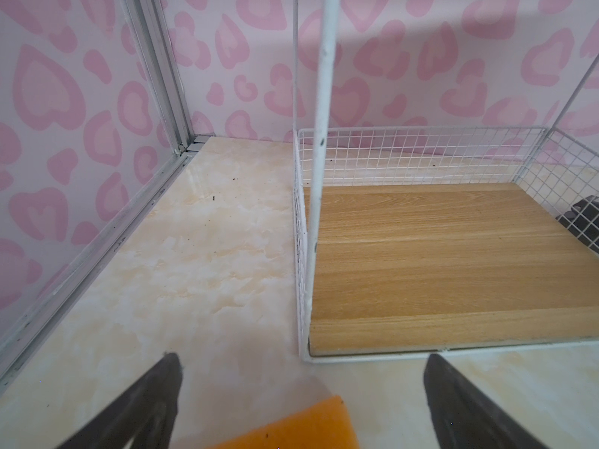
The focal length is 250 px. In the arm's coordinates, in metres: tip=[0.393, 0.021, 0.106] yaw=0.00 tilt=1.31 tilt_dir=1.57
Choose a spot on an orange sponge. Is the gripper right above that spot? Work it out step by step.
Orange sponge: pixel (321, 427)
Where the gripper would land: (295, 424)
Error right in the picture ≈ 0.015 m
Error up in the picture ≈ -0.001 m
Picture right, in the arm's axes = (cos(yaw), sin(yaw)) = (cos(0.00), sin(0.00)) = (1.000, 0.000)
Picture up, in the arm's axes = (-sin(yaw), cos(yaw)) = (0.000, 1.000)
Move = error right × picture right + error up × picture up = 0.015 × (1.000, 0.000) + (-0.001) × (0.000, 1.000) = (0.015, -0.001) m
Goal = tip + move = (0.393, 0.021) + (0.015, -0.001) = (0.408, 0.020) m
Distance to move = √(0.015² + (-0.001)²) = 0.015 m
Lined up (within 0.02 m)? 0.015 < 0.02, so yes
